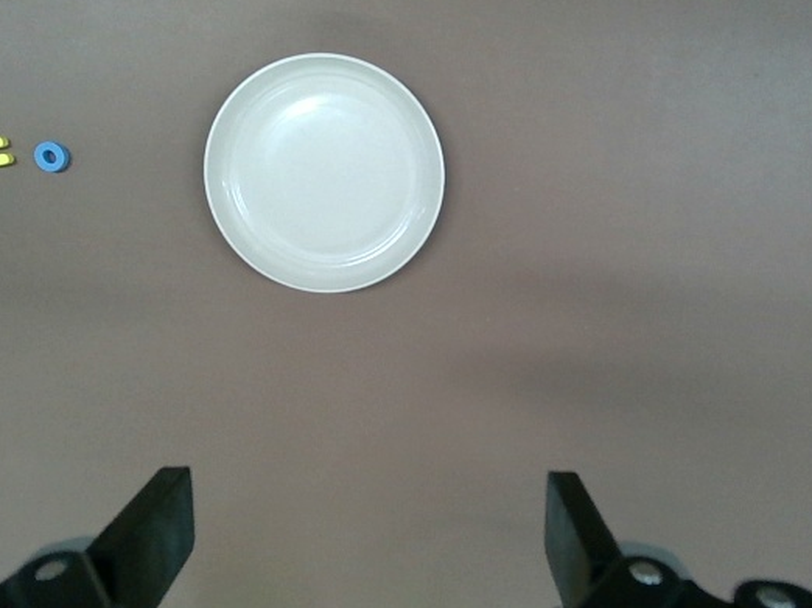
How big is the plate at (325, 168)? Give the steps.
Physical span ≈ 19.9 cm
Opposite edges: (204, 172), (444, 172)
Span in the image = 444 − 204 = 240 px
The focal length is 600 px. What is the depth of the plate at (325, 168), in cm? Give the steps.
Distance from the camera = focal length × physical span ÷ span in the image = 600 × 19.9 ÷ 240 = 49.8 cm
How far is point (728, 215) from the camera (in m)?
0.543
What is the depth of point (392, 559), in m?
0.614
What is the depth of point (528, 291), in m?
0.553
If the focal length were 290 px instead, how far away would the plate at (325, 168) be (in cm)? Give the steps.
Distance from the camera = focal length × physical span ÷ span in the image = 290 × 19.9 ÷ 240 = 24.0 cm
